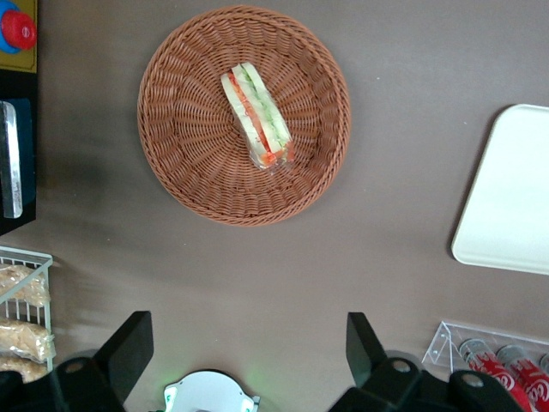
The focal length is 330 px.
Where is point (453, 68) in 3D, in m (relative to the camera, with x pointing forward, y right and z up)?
(0.475, 0.253, 0.204)

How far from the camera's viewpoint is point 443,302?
613mm

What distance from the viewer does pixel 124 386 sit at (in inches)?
4.76

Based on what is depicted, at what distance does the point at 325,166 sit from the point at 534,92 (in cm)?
32.5

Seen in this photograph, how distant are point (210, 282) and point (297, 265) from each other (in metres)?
0.163

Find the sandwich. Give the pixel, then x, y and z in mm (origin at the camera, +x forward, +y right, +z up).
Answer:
[257,115], at (410, -23, 117)

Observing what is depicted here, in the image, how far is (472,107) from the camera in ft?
1.616

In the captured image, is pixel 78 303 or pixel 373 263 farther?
pixel 78 303

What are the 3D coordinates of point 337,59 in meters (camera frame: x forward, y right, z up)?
(0.475, 0.087, 0.216)

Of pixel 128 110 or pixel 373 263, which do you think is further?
pixel 373 263

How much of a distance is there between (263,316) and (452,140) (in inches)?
17.57

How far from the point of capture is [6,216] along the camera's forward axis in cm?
44.5

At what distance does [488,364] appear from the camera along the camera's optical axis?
1.932 ft

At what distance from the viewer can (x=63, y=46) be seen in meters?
0.477

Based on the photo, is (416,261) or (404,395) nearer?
(404,395)

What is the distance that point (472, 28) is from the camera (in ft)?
1.499

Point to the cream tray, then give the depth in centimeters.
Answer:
(515,197), 53.7 centimeters

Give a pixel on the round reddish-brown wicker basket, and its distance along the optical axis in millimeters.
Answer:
(184, 176), 511 millimeters

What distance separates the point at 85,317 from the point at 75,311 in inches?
0.83

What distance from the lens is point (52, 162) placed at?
538 millimetres
